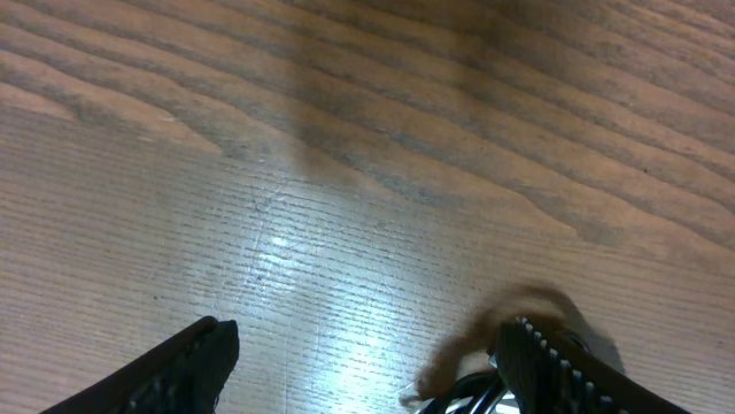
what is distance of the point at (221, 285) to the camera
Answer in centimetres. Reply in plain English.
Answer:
That's 17.4 cm.
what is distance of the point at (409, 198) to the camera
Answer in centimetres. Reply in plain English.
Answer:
That's 16.4 cm.
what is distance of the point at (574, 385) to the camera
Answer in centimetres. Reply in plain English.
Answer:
That's 6.9 cm.
